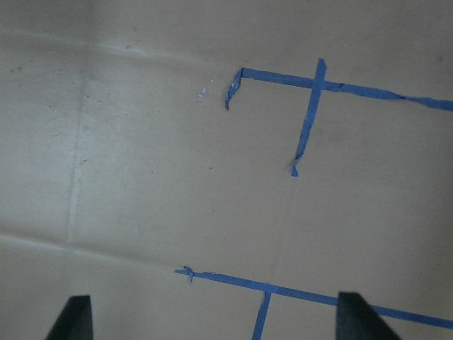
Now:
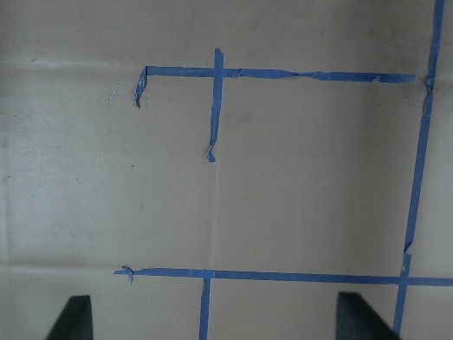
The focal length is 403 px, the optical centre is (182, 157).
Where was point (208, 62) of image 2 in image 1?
[309, 71]
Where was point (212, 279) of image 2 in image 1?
[273, 294]
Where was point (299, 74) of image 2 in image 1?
[405, 97]
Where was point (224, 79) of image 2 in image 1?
[323, 92]
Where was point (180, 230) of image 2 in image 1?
[249, 240]
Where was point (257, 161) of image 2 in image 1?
[343, 183]
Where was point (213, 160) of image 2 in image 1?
[296, 174]
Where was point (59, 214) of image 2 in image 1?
[129, 205]
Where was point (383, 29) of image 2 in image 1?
out of view
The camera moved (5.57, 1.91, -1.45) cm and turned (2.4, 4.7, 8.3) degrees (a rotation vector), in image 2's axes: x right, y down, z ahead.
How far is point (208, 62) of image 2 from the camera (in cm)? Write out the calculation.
Same point in image 1: (309, 71)
Lens distortion: small
With the camera's turn undone = (309, 71) rotated by (-2.4, -4.7, -8.3) degrees = (261, 76)
Shift in x = 261 − 208 = 53 px
Pixels from centre = 261 − 182 = 79 px
Depth = (focal length × move right − pixels from centre × move ahead) ÷ shift = (403 × 5.57 − 79 × (-1.45)) ÷ 53 = (2244.71 − (-114.55)) ÷ 53 = 2359.26 ÷ 53 = 44.5 cm
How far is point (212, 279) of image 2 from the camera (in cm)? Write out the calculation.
Same point in image 1: (273, 294)
Lens distortion: small
With the camera's turn undone = (273, 294) rotated by (-2.4, -4.7, -8.3) degrees = (260, 298)
Shift in x = 260 − 212 = 48 px
Pixels from centre = 260 − 182 = 78 px
Depth = (focal length × move right − pixels from centre × move ahead) ÷ shift = (403 × 5.57 − 78 × (-1.45)) ÷ 48 = (2244.71 − (-113.1)) ÷ 48 = 2357.81 ÷ 48 = 49.1 cm
